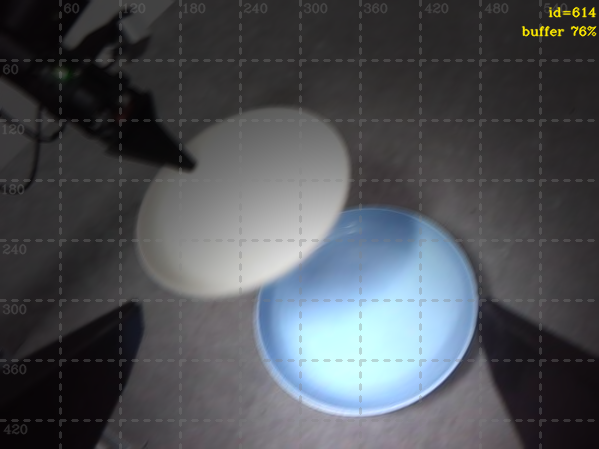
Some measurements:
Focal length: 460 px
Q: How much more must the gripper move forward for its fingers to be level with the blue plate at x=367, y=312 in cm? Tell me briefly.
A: About 25.3cm.
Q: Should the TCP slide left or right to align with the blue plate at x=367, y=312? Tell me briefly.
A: From what I can see, right.
